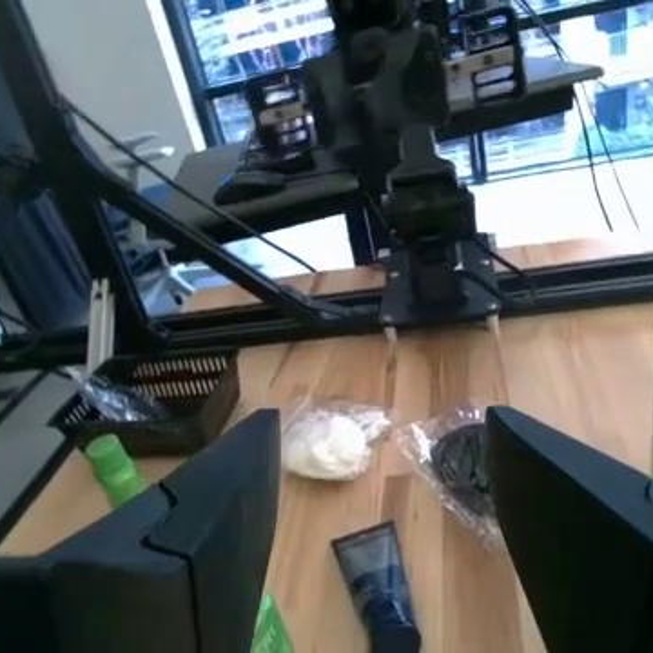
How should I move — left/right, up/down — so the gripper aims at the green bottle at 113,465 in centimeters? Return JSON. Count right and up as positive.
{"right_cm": -16.1, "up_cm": -16.9}
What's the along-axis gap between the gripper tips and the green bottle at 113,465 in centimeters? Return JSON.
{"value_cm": 23.9}
